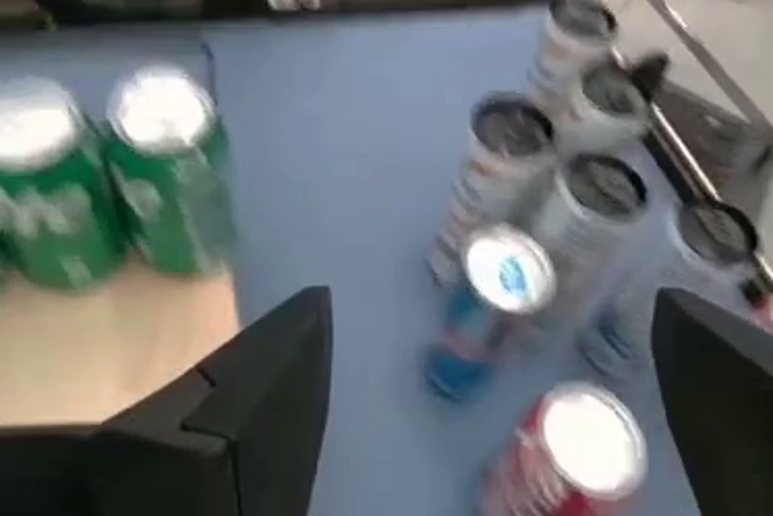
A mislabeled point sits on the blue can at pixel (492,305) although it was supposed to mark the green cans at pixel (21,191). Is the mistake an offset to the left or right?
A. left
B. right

B

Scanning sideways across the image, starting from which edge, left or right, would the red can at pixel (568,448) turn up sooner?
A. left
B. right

B

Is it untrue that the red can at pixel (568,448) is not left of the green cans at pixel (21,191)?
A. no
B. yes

A

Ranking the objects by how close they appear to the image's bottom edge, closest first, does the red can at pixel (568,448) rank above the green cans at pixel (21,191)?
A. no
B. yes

B

